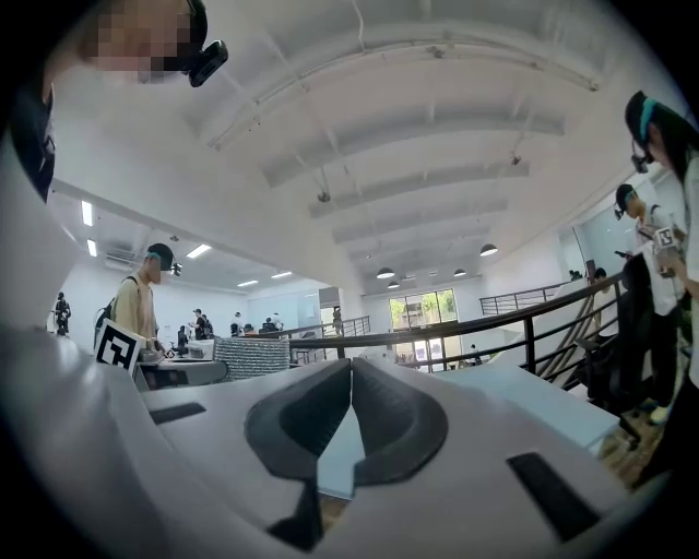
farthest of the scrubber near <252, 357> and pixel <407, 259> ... pixel <407, 259>
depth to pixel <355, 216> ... 4.38 meters
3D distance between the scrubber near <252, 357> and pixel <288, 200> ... 3.72 meters
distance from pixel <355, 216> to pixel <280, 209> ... 2.08 meters
